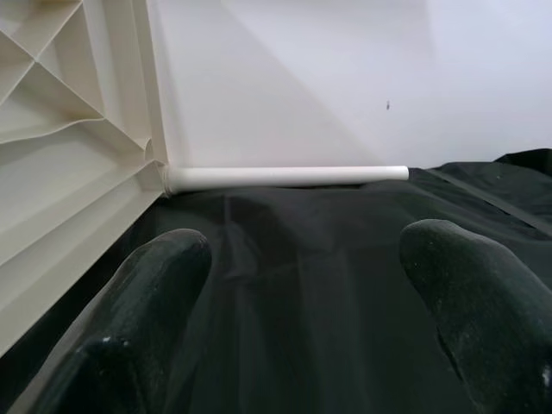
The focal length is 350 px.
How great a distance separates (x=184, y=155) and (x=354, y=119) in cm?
29.5

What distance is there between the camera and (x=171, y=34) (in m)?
0.520

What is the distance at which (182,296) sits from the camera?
80 millimetres

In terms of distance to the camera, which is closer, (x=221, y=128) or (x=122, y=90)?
(x=122, y=90)

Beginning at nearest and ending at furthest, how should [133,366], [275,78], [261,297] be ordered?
[133,366] < [261,297] < [275,78]

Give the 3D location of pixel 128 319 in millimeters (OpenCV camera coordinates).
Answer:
(-26, 21, 61)

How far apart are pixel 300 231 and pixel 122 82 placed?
268 mm

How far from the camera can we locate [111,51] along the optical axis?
385 mm

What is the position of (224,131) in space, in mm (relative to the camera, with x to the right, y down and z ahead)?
(-84, -112, 578)

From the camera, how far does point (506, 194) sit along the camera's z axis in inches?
18.79

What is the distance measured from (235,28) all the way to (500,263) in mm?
546

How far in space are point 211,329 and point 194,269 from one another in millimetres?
174

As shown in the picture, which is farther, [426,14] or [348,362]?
[426,14]

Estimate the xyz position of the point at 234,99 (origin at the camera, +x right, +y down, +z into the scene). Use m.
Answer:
(-0.067, -0.161, 0.568)

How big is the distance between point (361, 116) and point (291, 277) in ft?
1.278

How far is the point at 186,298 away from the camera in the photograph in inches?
3.27

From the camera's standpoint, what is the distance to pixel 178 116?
0.559m

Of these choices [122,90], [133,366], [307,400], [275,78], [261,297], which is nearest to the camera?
[133,366]

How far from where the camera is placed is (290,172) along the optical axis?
0.531m

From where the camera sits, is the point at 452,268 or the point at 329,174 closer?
the point at 452,268

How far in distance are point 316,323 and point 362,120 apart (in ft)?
1.447

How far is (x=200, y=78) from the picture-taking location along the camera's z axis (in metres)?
0.546

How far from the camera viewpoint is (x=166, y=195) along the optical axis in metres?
0.509
